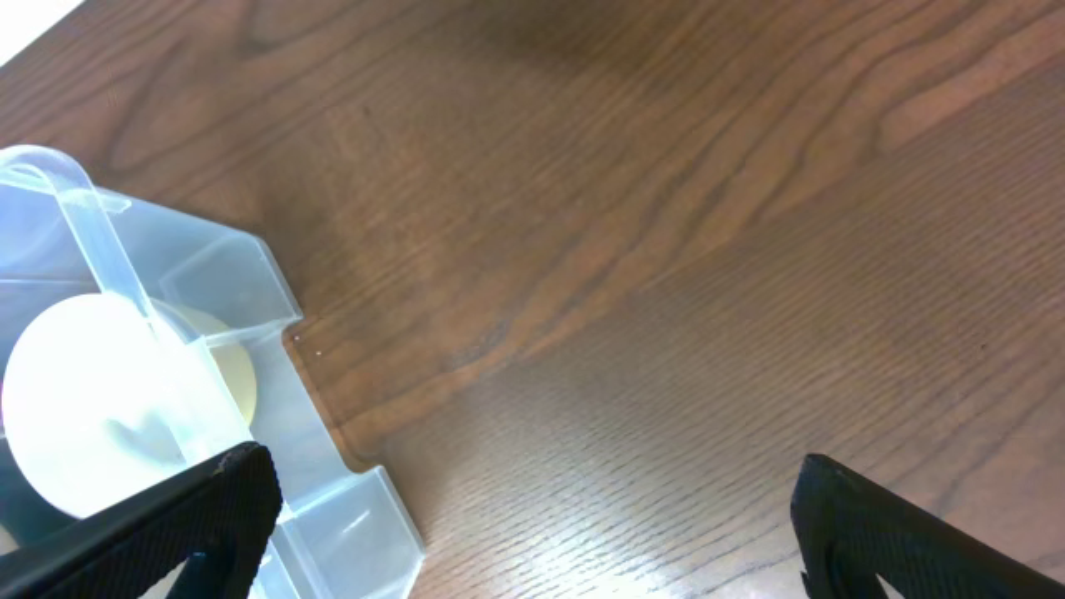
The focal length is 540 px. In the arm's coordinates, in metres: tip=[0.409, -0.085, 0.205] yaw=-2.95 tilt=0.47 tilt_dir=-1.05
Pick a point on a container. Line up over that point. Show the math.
Container: at (90, 242)
Where the gripper would land: (589, 363)
Error right in the picture: about -0.187 m
Error up in the picture: about 0.057 m
Picture right, in the arm's axes = (cos(yaw), sin(yaw)) = (cos(-2.95), sin(-2.95)) = (-0.982, -0.190)
Picture up, in the arm's axes = (-sin(yaw), cos(yaw)) = (0.190, -0.982)
Move = error right * picture right + error up * picture up = -0.187 * (-0.982, -0.190) + 0.057 * (0.190, -0.982) = (0.194, -0.020) m
New position = tip + move = (0.409, -0.085) + (0.194, -0.020) = (0.603, -0.105) m
Distance to move = sqrt(0.194^2 + (-0.020)^2) = 0.195 m
Lined up to begin with (within 0.02 m)? 0.195 >= 0.02, so no
